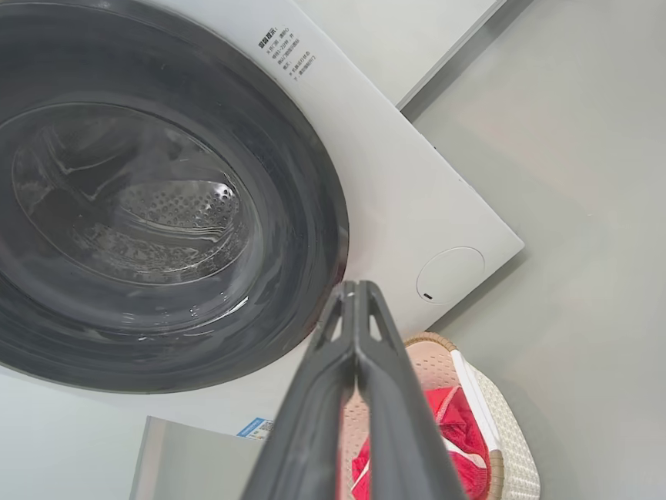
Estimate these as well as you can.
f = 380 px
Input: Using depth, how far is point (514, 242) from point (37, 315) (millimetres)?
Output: I'd say 656 millimetres.
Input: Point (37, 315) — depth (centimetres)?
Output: 50.2 centimetres, roughly.
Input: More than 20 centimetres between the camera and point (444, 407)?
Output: yes
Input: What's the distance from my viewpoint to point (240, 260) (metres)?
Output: About 0.515 metres from the camera.
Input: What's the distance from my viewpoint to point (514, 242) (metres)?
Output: It's roughly 0.552 metres from the lens.
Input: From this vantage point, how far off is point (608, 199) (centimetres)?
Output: The camera is 52.0 centimetres from point (608, 199).
